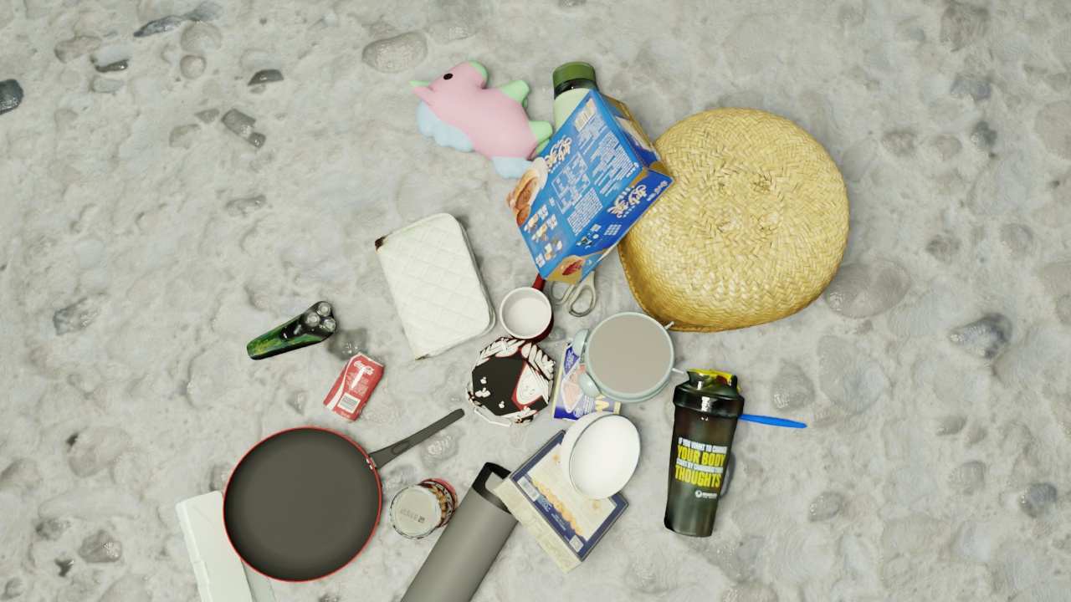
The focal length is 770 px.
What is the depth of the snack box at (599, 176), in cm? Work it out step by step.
Edge pixels: (640, 126), (528, 248)
Real span ~ 21.6 cm
Span in the image = sqrt((640 - 528)**2 + (248 - 126)**2) = 166 px
Distance from the camera = focal length * real span / span in the image = 770 * 21.6 / 166 = 100.2 cm
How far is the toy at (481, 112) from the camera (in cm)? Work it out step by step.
Edge pixels: (412, 80), (540, 146)
Real span ~ 21.3 cm
Span in the image = sqrt((540 - 412)**2 + (146 - 80)**2) = 144 px
Distance from the camera = focal length * real span / span in the image = 770 * 21.3 / 144 = 113.9 cm
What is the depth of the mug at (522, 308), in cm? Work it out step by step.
Edge pixels: (537, 275), (537, 342)
Real span ~ 9.7 cm
Span in the image = 342 - 275 = 67 px
Distance from the camera = focal length * real span / span in the image = 770 * 9.7 / 67 = 111.5 cm
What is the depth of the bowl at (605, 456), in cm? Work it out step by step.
Edge pixels: (600, 412), (600, 500)
Real span ~ 11.8 cm
Span in the image = 500 - 412 = 88 px
Distance from the camera = focal length * real span / span in the image = 770 * 11.8 / 88 = 103.2 cm
